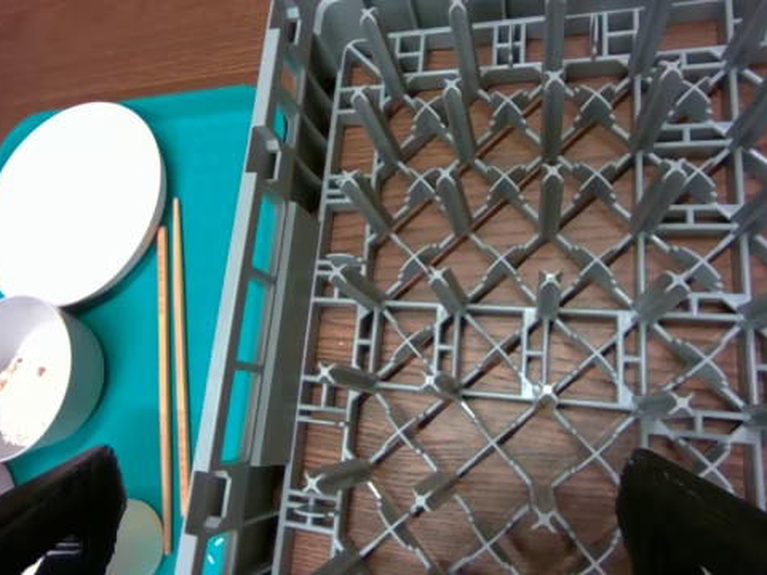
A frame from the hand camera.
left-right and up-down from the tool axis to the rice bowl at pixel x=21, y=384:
left by 272 mm; down by 165 mm
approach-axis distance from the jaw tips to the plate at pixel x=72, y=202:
362 mm
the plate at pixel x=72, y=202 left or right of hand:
left
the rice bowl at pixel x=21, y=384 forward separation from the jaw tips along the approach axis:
259 mm
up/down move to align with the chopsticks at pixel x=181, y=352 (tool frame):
down by 129 mm
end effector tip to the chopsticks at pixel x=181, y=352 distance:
312 mm
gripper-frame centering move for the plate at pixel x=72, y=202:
left by 257 mm; down by 48 mm
